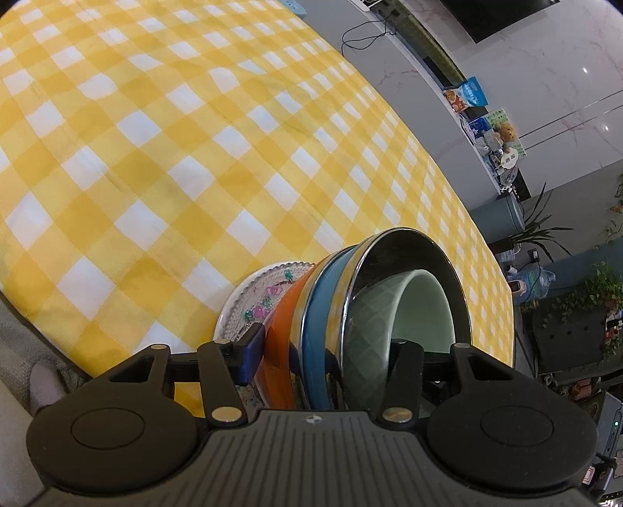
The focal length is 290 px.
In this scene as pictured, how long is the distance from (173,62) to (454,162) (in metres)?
1.726

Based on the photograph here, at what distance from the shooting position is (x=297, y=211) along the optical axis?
254 mm

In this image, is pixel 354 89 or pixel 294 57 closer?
pixel 294 57

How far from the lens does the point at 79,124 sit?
0.467 ft

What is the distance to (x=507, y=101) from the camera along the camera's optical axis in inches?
51.19

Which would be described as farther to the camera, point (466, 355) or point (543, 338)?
point (543, 338)

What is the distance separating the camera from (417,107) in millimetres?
1403

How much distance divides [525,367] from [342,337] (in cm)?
310.6

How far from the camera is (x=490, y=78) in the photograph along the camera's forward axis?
1.251 m

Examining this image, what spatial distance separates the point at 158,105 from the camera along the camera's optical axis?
0.621 ft

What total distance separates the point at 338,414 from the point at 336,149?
1.010ft

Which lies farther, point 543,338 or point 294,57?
point 543,338

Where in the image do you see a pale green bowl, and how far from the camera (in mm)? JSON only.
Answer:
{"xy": [421, 312], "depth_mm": 161}

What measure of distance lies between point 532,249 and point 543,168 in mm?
788

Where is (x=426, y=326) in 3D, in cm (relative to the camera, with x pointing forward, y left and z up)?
(16.1, -6.8, -3.9)

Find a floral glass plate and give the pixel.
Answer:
(257, 300)

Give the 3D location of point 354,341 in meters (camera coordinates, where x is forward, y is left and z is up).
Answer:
(0.108, -0.016, -0.031)

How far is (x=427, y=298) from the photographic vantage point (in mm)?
154

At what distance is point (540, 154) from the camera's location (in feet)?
4.653
